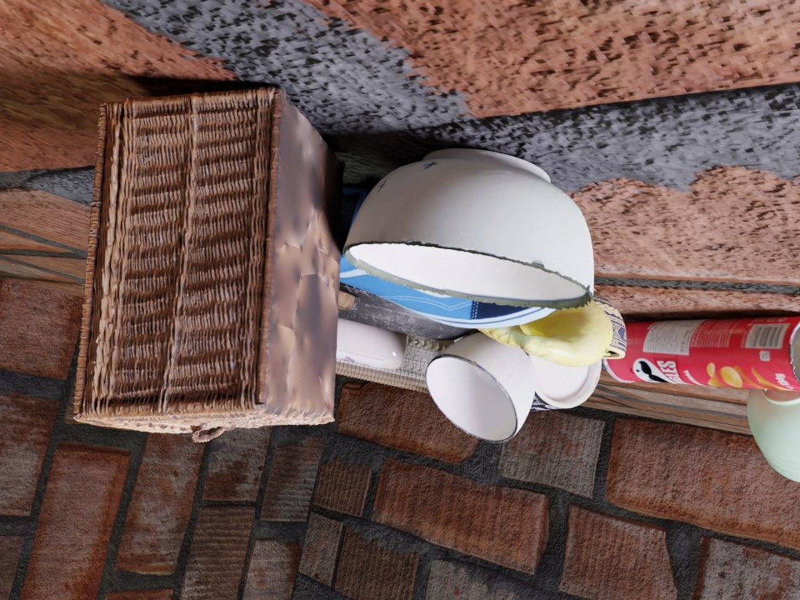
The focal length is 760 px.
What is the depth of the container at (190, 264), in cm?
45.3
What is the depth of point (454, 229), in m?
0.44
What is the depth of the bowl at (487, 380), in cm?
80.1
